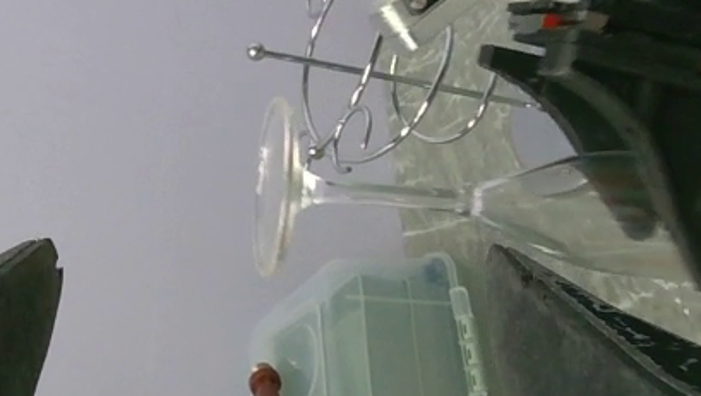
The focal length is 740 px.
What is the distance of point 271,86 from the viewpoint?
35.69 inches

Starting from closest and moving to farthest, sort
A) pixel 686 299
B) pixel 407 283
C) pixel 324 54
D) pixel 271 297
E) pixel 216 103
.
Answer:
1. pixel 686 299
2. pixel 407 283
3. pixel 271 297
4. pixel 216 103
5. pixel 324 54

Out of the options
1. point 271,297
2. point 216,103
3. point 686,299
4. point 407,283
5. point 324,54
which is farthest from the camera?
point 324,54

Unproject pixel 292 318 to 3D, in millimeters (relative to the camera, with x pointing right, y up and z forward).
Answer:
(-51, -103, 640)

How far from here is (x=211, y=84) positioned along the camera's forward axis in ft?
2.839

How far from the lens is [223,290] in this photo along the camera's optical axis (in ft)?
2.512

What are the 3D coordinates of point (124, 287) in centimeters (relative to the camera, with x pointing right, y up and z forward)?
(-22.3, -8.7, 71.7)

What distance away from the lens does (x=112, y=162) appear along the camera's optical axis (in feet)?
2.508

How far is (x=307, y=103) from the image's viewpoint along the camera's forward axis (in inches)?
36.06

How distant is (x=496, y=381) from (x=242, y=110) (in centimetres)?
45.2

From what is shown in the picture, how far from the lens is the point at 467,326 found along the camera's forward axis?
58.5 cm

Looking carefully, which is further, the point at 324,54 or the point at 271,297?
the point at 324,54

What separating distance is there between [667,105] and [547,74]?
4.7 cm

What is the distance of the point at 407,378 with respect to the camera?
0.560m

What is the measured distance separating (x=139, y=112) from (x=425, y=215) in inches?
13.56

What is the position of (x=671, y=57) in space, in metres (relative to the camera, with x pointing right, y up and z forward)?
(0.115, 0.051, 0.272)

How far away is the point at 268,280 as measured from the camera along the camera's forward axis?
31.23 inches

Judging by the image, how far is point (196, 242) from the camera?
0.772 m

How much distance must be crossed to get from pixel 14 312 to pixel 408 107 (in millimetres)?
825

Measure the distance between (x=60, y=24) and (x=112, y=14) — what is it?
0.063 m

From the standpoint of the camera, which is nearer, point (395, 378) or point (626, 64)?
point (626, 64)

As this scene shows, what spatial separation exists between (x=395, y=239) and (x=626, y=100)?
63.0 cm
